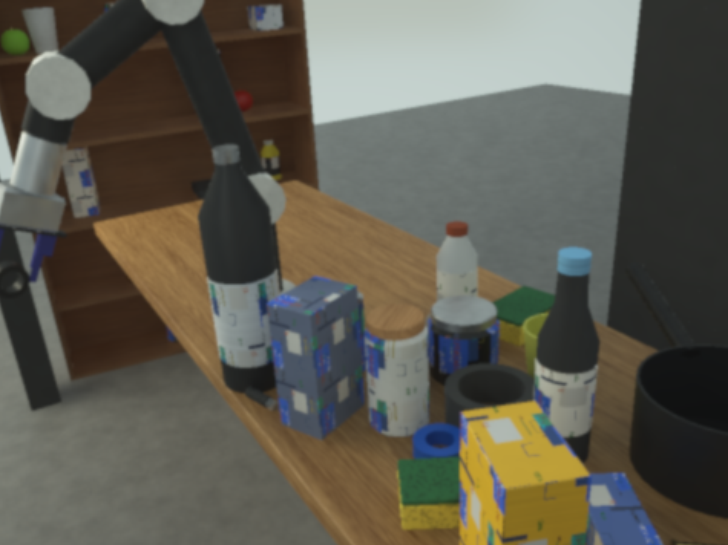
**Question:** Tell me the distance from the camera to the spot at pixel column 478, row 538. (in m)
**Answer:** About 0.553 metres.

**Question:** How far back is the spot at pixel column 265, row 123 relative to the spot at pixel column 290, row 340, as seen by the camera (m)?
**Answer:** About 1.552 metres.

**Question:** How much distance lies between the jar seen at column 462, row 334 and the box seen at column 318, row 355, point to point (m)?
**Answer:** About 0.192 metres.

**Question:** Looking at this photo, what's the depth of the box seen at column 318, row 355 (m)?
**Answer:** About 0.771 metres.

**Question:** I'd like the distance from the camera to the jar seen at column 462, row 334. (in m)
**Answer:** About 0.862 metres.

